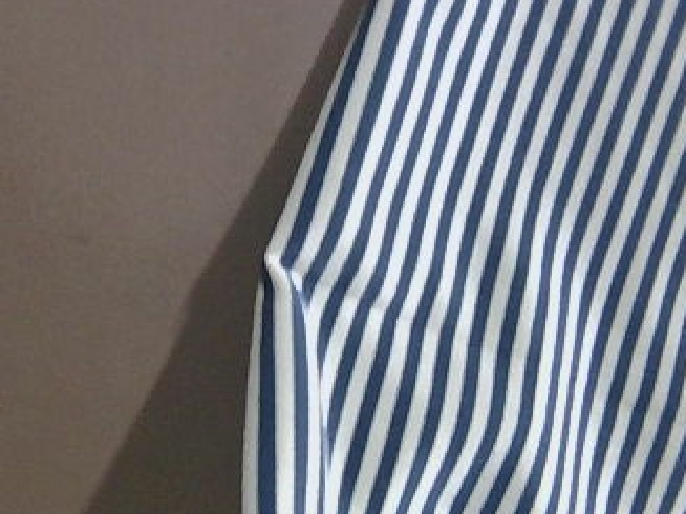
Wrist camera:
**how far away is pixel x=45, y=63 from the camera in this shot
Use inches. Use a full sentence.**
As far as I can tell, pixel x=45, y=63 is 7.2 inches from the camera.

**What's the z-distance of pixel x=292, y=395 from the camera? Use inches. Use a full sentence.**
Pixel x=292, y=395 sits 7.3 inches from the camera.

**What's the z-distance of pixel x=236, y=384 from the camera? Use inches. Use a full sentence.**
The distance from the camera to pixel x=236, y=384 is 7.6 inches.

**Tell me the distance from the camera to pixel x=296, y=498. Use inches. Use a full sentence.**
The estimated depth of pixel x=296, y=498 from the camera is 6.9 inches.

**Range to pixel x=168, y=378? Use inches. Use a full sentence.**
As far as I can tell, pixel x=168, y=378 is 7.5 inches from the camera.

